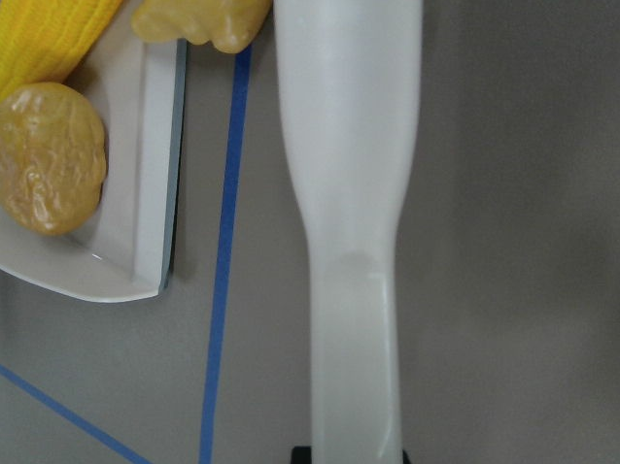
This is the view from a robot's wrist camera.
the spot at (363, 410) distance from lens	0.113 m
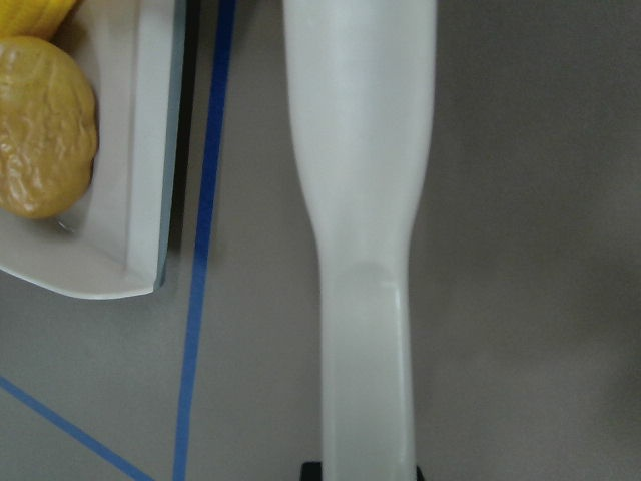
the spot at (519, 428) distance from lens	0.186 m
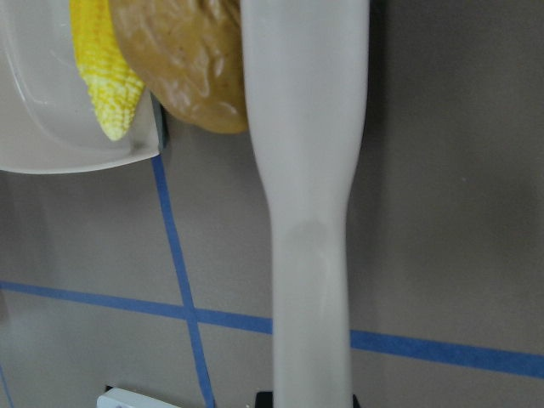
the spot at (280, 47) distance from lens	0.114 m
